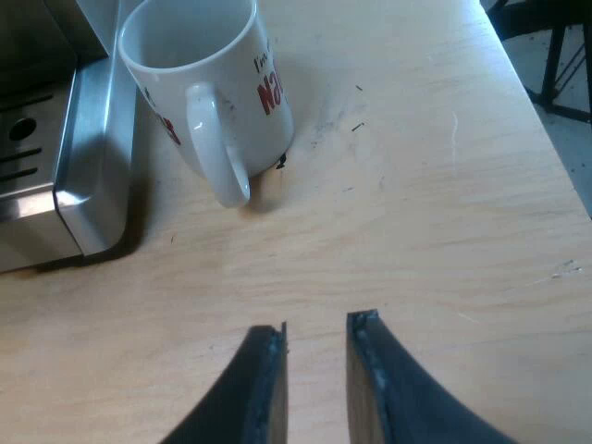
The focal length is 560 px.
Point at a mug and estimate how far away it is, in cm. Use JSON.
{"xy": [199, 83], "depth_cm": 30.1}
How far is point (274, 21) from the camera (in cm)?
45.8
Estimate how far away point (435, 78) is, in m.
0.385
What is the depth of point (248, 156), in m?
0.353
